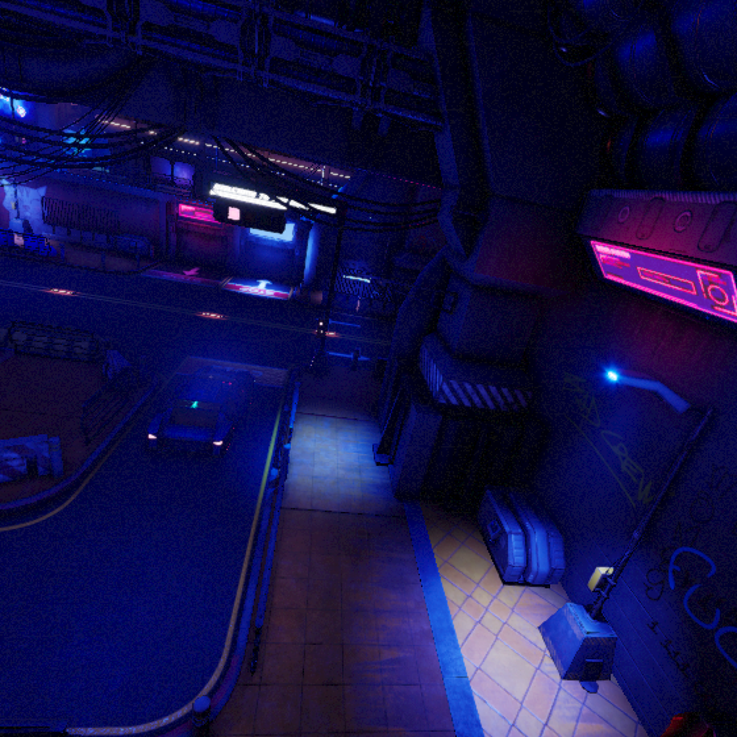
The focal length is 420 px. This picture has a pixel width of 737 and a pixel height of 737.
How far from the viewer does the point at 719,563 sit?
6.49m

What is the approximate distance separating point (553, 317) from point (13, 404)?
16.1 meters

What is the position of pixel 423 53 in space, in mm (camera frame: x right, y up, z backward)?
(1202, 6805, -9152)

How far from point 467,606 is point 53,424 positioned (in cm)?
1212

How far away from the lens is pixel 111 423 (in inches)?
506

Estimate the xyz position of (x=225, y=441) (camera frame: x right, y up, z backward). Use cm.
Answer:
(-388, -201, -1167)

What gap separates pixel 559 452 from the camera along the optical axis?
10.9 metres

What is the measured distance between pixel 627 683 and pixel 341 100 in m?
13.5

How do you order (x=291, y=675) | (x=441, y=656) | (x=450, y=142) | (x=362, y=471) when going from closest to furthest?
(x=291, y=675), (x=441, y=656), (x=450, y=142), (x=362, y=471)

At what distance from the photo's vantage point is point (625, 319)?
9.29 m

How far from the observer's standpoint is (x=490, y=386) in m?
11.4

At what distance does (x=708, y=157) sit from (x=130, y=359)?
60.9 feet

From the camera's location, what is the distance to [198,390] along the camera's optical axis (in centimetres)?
1228

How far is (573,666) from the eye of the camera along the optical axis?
7883mm

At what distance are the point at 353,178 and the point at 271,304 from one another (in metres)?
10.9

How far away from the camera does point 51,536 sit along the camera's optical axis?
9173 millimetres

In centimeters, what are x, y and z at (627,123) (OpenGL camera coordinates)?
(554, 524, -885)

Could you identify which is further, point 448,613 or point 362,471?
point 362,471

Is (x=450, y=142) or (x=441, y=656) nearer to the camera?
(x=441, y=656)

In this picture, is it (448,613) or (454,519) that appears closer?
(448,613)

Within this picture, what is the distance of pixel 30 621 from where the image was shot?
7.53m

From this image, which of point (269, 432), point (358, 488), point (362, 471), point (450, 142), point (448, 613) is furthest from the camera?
point (269, 432)

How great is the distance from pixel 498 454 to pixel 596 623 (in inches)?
185
